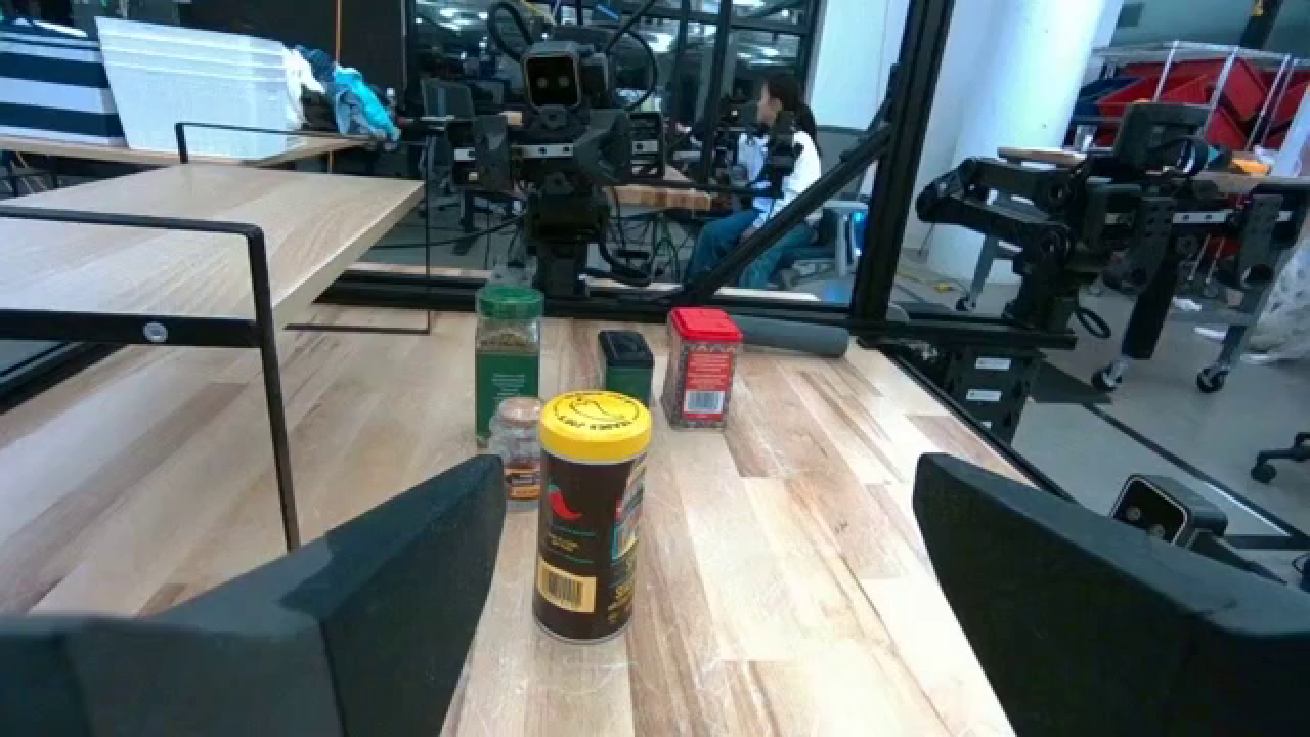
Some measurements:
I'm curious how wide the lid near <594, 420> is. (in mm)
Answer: Roughly 46 mm
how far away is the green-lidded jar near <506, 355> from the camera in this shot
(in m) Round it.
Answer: Roughly 0.44 m
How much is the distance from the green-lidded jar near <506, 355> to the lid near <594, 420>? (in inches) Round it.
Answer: Roughly 7 in
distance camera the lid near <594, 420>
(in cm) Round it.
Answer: Roughly 28 cm
